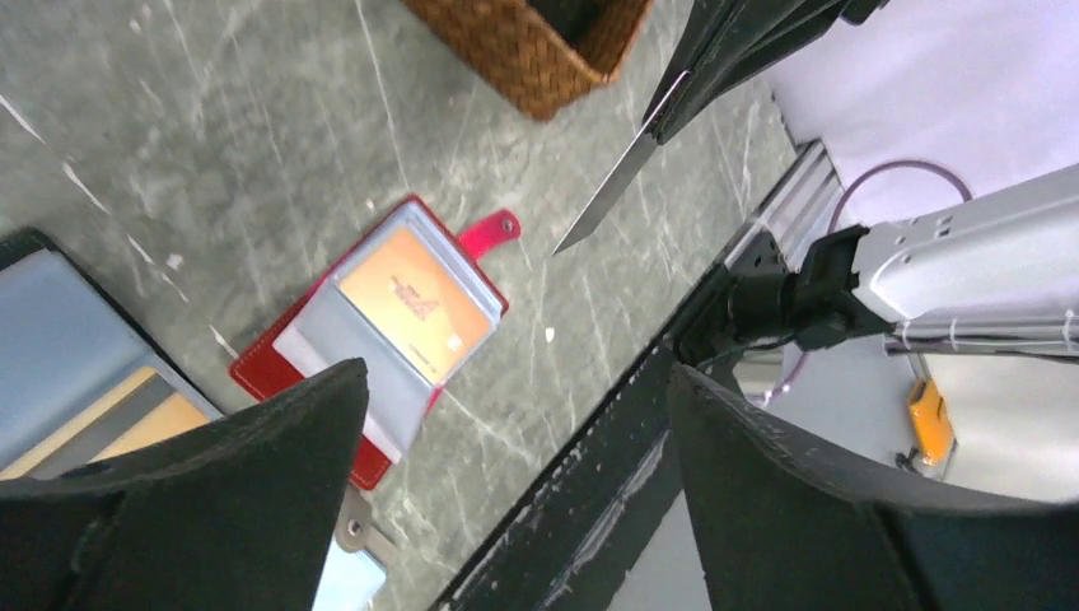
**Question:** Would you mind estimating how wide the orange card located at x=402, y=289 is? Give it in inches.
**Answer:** About 2.2 in

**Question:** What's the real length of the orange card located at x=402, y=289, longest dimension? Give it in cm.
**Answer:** About 8.6 cm

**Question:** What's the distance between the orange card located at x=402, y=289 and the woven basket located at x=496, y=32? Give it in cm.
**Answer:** About 17.7 cm

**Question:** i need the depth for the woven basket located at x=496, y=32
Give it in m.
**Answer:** About 0.353 m

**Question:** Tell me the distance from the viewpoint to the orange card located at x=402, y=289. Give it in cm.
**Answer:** About 33.4 cm

